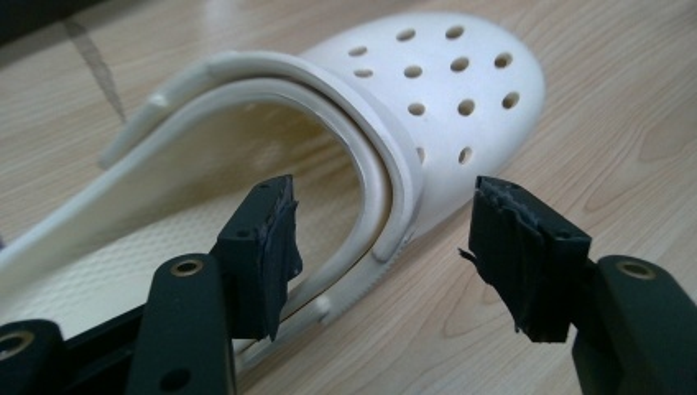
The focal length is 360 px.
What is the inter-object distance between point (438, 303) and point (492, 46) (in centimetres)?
12.3

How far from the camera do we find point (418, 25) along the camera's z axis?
156mm

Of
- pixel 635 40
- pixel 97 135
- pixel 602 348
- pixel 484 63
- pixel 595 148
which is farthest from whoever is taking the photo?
pixel 635 40

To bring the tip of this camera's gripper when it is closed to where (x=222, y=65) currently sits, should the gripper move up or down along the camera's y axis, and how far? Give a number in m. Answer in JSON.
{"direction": "up", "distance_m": 0.040}

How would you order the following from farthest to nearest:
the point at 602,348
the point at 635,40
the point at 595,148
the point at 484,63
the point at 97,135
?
the point at 635,40, the point at 595,148, the point at 97,135, the point at 484,63, the point at 602,348

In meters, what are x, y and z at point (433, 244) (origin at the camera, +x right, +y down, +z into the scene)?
(0.045, 0.025, 0.190)

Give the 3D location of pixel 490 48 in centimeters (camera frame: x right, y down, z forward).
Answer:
(6.1, -6.4, 15.3)

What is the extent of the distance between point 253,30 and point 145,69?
2.61 inches

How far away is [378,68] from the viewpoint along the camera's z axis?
0.14 meters

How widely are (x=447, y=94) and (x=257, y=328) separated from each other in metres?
0.11

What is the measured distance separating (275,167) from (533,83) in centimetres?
12.7

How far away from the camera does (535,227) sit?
76 mm

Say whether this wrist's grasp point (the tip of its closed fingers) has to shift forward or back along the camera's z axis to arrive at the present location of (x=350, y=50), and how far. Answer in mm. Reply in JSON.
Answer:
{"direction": "forward", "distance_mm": 36}

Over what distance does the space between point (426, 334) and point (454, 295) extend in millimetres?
25

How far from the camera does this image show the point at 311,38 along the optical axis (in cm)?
22.0

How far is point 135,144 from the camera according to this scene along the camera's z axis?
123 millimetres

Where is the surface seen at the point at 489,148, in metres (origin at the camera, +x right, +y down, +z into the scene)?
(0.056, -0.019, 0.143)

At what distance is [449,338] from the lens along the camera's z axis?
6.94 inches

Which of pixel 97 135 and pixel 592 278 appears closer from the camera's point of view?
pixel 592 278

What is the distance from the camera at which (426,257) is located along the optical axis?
0.615 feet

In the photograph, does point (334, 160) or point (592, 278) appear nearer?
point (592, 278)

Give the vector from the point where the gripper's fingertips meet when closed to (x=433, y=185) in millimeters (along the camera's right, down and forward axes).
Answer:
(22, -7, 22)

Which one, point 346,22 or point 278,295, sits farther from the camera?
point 346,22

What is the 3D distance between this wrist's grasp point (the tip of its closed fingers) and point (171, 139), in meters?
0.07

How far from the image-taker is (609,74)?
0.809 feet

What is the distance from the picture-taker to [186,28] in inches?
8.26

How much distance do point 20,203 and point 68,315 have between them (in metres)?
0.06
